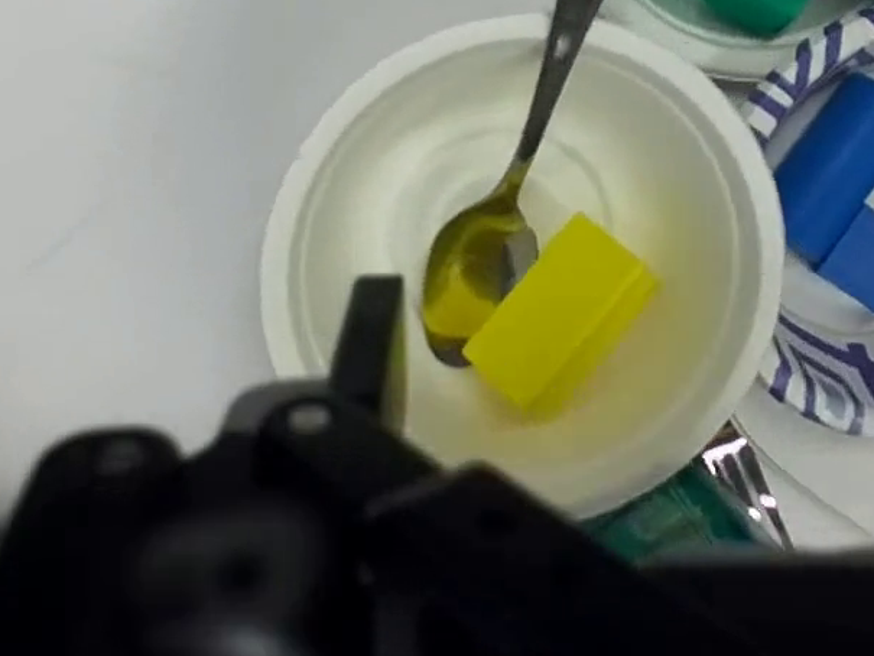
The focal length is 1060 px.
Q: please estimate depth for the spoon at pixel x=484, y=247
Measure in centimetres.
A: Depth: 33.5 centimetres.
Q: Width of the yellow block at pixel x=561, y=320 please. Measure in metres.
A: roughly 0.037 metres
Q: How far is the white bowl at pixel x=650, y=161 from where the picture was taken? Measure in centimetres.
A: About 33.5 centimetres.
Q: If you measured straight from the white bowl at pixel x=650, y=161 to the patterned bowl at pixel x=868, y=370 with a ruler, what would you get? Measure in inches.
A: I'd say 4.7 inches.
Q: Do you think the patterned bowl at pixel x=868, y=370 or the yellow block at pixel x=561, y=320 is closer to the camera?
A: Should be the yellow block.
